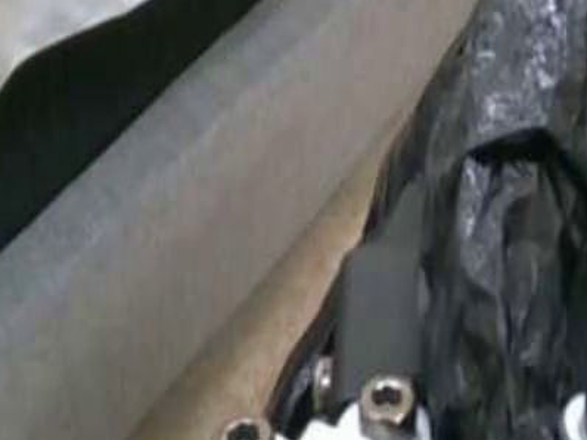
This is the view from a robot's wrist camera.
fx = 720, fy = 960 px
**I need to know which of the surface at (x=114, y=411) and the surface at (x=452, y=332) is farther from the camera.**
The surface at (x=114, y=411)

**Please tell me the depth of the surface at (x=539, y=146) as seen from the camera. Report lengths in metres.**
0.106 meters

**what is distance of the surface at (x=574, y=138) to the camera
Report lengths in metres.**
0.106 meters

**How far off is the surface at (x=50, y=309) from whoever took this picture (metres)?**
0.384 meters

